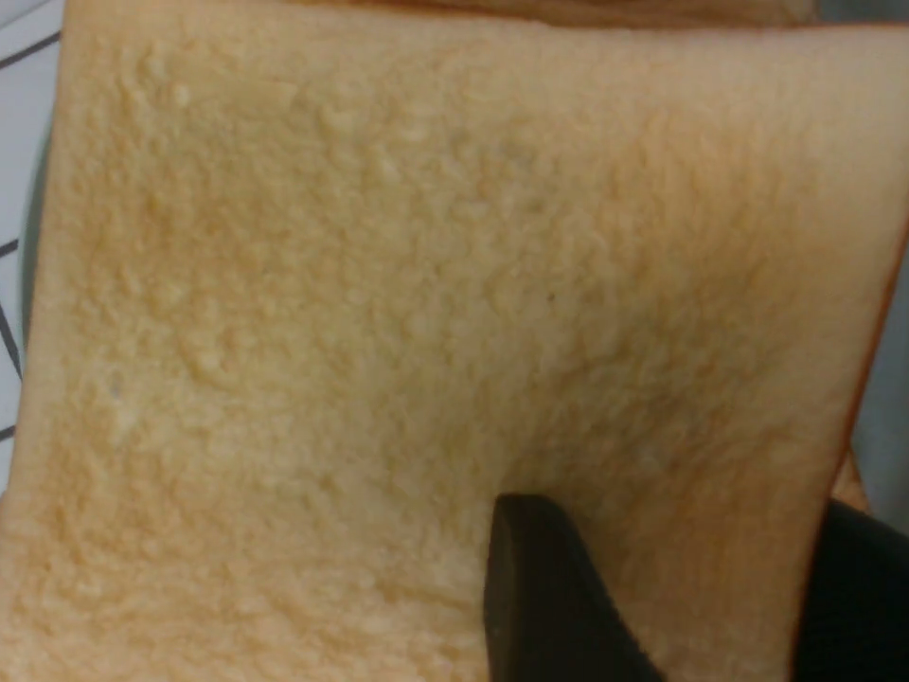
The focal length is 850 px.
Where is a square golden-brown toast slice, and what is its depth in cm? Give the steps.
Location: (382, 331)
Edge pixels: (29, 340), (877, 340)
Size in the image = 877 - 29 = 848 px
Actual size ≈ 10.5 cm
Depth = focal length × actual size / size in the image = 850 × 10.5 / 848 = 10.5 cm
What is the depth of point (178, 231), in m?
0.109
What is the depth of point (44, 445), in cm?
11.4
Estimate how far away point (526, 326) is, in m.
0.104
